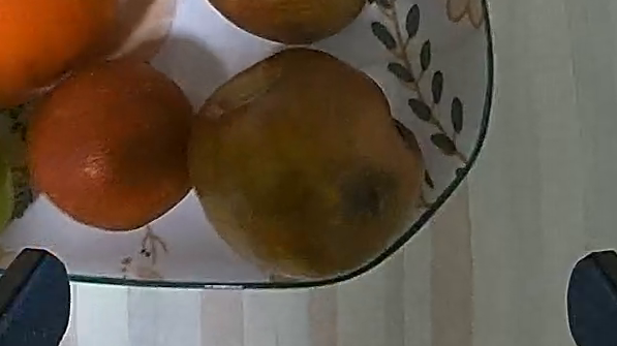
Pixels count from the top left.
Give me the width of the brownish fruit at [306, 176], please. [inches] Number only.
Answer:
2.3
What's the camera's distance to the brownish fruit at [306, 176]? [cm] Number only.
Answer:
16.2
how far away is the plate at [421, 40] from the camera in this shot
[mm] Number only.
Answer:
223
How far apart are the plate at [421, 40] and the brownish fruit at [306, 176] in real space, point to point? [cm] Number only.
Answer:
8.2
